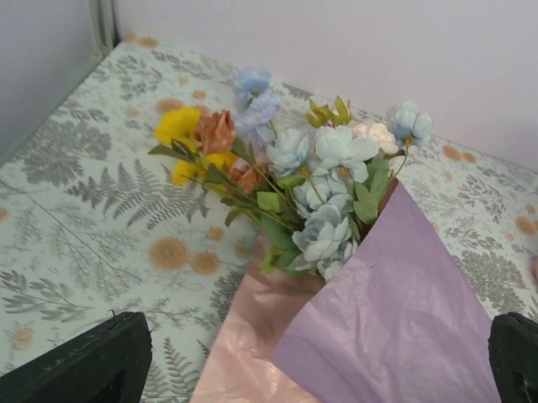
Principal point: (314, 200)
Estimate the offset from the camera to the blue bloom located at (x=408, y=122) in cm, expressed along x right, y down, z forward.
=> (11.1, -9.3, 43.1)
